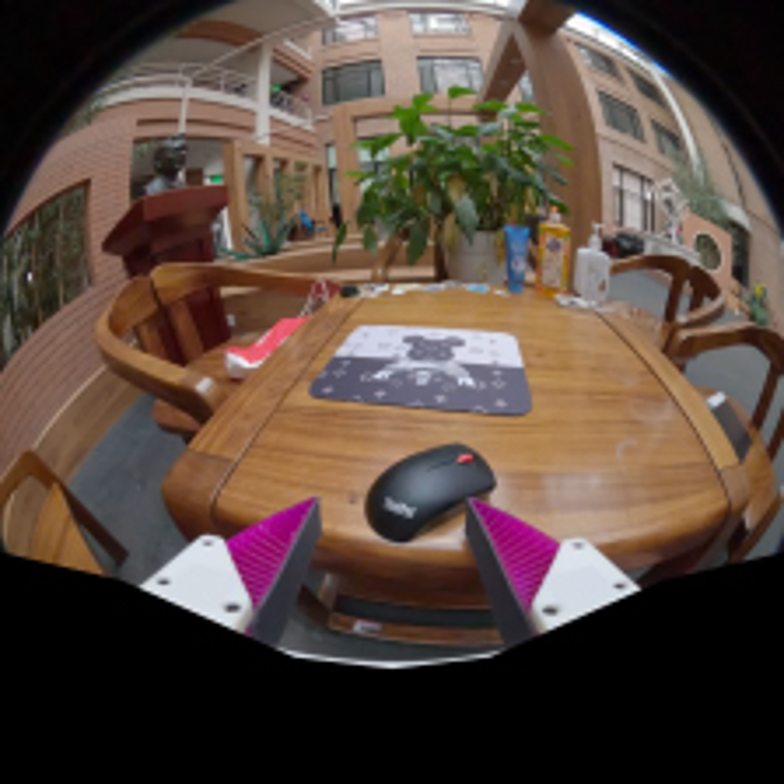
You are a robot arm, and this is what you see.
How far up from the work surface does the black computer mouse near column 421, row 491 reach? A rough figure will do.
I'd say 0.03 metres.
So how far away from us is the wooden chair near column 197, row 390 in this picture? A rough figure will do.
It's about 0.41 metres away.
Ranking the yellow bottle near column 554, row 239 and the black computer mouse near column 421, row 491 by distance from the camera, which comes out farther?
Looks like the yellow bottle.
